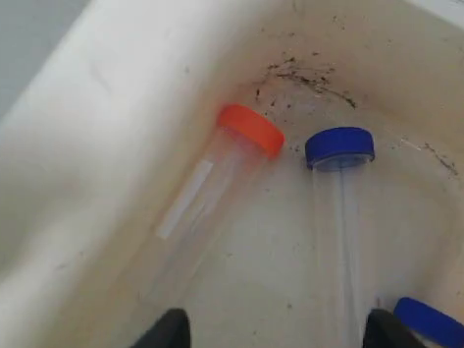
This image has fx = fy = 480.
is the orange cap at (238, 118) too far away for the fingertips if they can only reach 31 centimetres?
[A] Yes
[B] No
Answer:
[B]
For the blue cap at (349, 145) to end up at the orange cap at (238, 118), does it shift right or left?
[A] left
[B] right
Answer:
[A]
